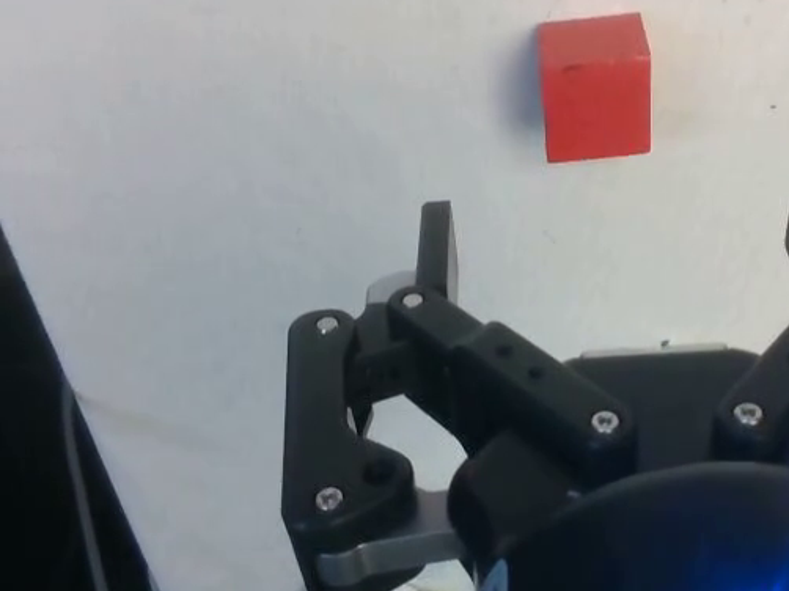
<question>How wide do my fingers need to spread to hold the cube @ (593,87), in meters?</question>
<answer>Approximately 0.048 meters.</answer>
